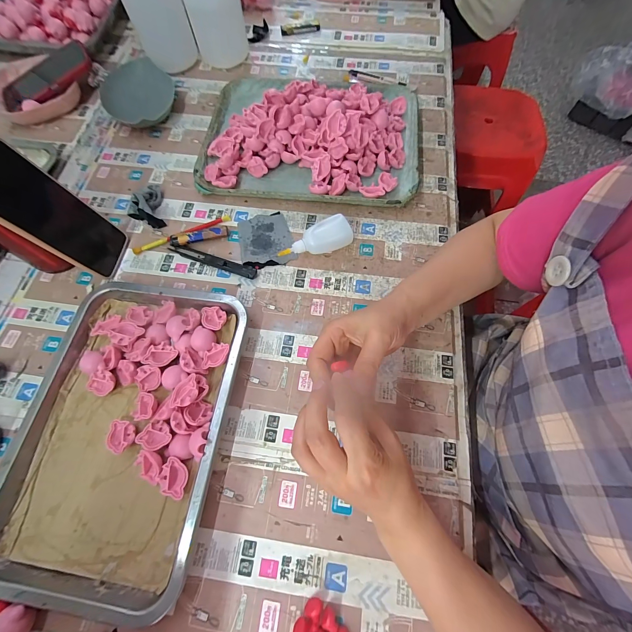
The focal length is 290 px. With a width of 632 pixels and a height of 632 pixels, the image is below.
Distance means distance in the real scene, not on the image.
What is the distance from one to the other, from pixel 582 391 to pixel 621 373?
2.6 cm

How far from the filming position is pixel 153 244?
1.378 ft

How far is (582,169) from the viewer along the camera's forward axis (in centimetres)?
135.7

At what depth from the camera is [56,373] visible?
34.1 centimetres

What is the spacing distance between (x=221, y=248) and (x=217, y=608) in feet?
1.307

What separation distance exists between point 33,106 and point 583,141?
2.047m

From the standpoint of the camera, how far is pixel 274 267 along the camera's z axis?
405mm

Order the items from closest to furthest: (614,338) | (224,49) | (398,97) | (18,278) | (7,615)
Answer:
(614,338), (7,615), (18,278), (398,97), (224,49)

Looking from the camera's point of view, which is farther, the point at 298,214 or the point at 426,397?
the point at 298,214

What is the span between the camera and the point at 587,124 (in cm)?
142.5

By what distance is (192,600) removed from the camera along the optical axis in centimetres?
26.8

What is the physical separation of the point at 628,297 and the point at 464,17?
1258 millimetres

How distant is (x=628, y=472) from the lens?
18.0 cm

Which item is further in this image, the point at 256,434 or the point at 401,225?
the point at 401,225

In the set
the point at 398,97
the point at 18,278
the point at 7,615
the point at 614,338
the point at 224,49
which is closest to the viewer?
the point at 614,338

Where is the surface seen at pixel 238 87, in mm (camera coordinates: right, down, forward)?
(-140, -411, 525)

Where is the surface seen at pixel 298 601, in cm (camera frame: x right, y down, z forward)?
(-1.6, 25.8, 26.4)

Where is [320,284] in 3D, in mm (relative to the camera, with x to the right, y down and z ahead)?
(6, -43, 395)

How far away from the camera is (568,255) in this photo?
0.742ft

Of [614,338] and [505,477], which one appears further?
[505,477]

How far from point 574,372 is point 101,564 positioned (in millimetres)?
438

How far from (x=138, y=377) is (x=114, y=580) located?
7.30 inches

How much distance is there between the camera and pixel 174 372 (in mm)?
332
